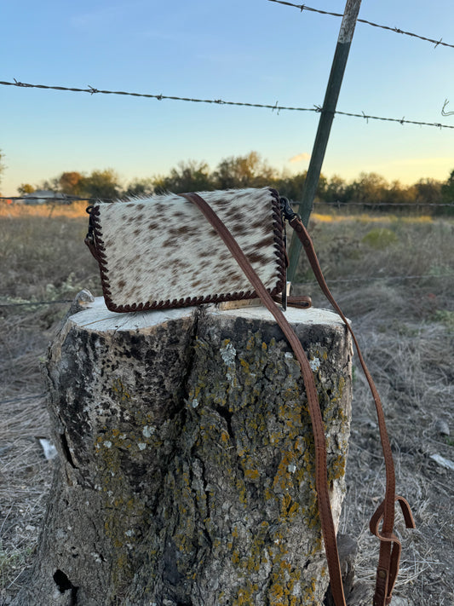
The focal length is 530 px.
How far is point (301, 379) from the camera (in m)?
0.543
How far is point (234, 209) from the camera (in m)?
0.596
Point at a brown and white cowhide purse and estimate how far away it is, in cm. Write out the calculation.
Position in the image: (186, 249)
Endpoints: (95, 257), (283, 239)
Size in pixels = √((283 - 95)² + (257 - 239)²) = 189 px
True size ≈ 21.5 cm
Depth = focal length × true size / size in pixels = 530 × 21.5 / 189 = 60.3 cm
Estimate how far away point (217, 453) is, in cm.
56.6
